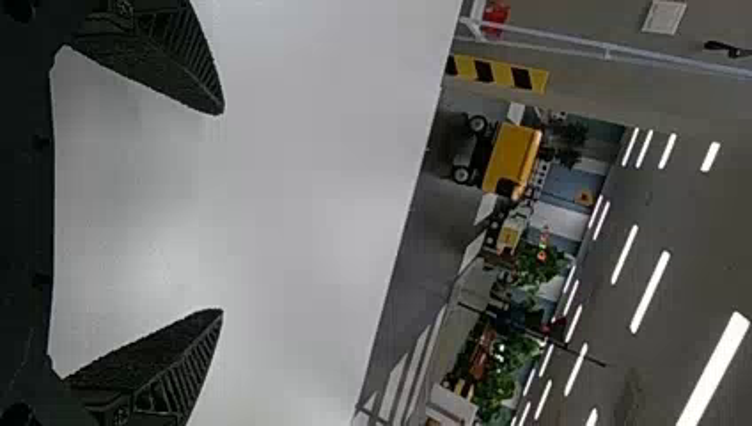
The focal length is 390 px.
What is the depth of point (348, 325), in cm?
48.3
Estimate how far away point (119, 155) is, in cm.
16.7
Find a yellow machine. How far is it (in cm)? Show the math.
Pixel: (518, 137)
Endpoints: (501, 194), (523, 126)
Size in pixels = √((523 - 501)² + (194 - 126)²) = 71 px
Actual size ≈ 69.2 cm
Depth = focal length × actual size / size in pixels = 390 × 69.2 / 71 = 380.1 cm
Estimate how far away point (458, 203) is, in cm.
480.2
